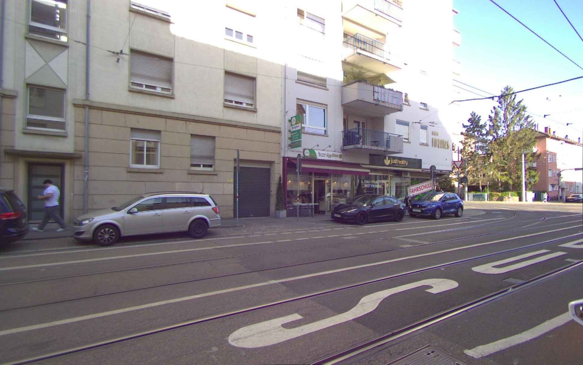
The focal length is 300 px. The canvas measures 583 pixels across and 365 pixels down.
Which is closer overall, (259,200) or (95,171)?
(95,171)

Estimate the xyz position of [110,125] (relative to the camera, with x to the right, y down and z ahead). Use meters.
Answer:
(-7.47, -2.30, 12.17)

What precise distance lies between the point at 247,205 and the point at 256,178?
4.79 ft

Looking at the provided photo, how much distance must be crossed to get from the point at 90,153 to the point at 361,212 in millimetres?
12071

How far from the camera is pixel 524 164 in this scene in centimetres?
6006

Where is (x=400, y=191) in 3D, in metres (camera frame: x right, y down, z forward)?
(9.04, 0.57, 25.33)

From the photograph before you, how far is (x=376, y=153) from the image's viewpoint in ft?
69.5

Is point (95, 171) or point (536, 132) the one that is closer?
point (95, 171)

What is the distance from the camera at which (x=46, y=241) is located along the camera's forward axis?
8.82 metres

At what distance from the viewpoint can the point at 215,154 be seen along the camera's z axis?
47.9 feet

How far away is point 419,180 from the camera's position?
86.5 ft

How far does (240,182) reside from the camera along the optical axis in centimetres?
1577

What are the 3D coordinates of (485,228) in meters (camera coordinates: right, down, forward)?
(7.40, 1.62, 11.51)

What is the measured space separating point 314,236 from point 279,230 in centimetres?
223

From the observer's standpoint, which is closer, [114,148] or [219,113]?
[114,148]

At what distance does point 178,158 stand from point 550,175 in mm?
72919

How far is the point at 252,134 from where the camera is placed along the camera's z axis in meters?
15.7

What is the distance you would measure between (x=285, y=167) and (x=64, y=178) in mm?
10503

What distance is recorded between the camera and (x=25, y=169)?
36.5 feet

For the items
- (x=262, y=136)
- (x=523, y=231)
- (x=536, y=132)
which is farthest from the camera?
(x=536, y=132)

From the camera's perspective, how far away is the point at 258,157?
16.0 m

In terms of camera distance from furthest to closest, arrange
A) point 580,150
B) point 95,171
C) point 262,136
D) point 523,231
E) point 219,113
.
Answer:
point 580,150 → point 262,136 → point 219,113 → point 95,171 → point 523,231

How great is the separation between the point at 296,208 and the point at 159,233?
683cm
